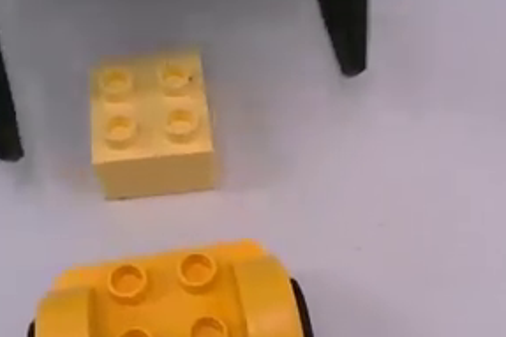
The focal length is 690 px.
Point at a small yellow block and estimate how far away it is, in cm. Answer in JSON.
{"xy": [148, 112], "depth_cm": 19.1}
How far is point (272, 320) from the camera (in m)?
0.146
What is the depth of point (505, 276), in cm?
18.6
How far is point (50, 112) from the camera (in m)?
0.213
